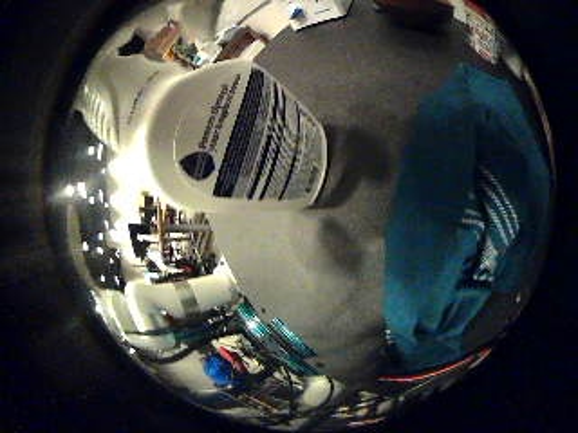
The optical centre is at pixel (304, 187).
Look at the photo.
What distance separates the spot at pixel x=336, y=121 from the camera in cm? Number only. 16
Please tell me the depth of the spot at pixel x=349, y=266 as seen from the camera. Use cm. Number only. 12
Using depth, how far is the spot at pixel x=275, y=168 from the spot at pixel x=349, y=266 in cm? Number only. 12
